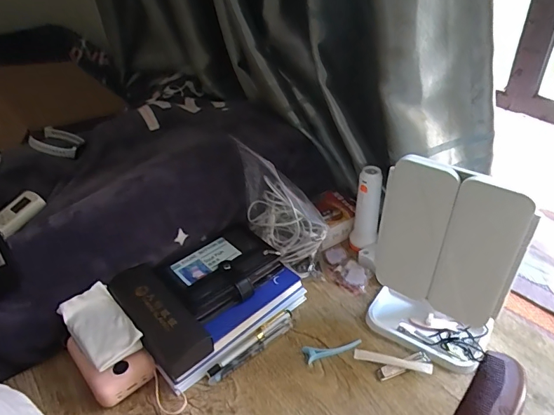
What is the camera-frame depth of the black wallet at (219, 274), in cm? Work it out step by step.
Edge pixels: (175, 294), (271, 246)
Physical size across the view ≈ 14.7 cm
Size in the image = √((271 - 175)² + (294 - 246)²) = 107 px
Focal length ≈ 410 px
Distance from the camera = focal length × physical size / size in the image = 410 × 14.7 / 107 = 56.3 cm
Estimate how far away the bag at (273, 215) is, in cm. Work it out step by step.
Edge pixels: (231, 136), (326, 236)
Physical size across the view ≈ 19.3 cm
Size in the image = √((326 - 231)² + (236 - 136)²) = 138 px
Distance from the camera = focal length × physical size / size in the image = 410 × 19.3 / 138 = 57.3 cm
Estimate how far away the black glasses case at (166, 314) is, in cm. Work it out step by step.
Edge pixels: (126, 270), (194, 365)
Physical size across the view ≈ 14.3 cm
Size in the image = √((194 - 126)² + (365 - 270)²) = 117 px
Distance from the camera = focal length × physical size / size in the image = 410 × 14.3 / 117 = 50.1 cm
